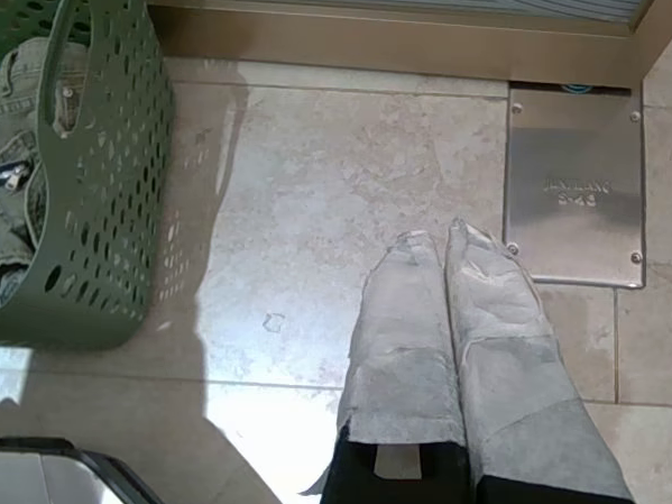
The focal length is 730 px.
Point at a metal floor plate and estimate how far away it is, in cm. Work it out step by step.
Position in the image: (574, 188)
Edges: (573, 283), (578, 90)
Size in pixels = sqrt((578 - 573)**2 + (283 - 90)**2) = 193 px
True size ~ 22.4 cm
Depth = focal length * true size / size in pixels = 730 * 22.4 / 193 = 84.7 cm
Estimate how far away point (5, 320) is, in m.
0.494
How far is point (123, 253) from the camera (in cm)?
64.9
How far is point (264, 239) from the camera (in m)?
0.794
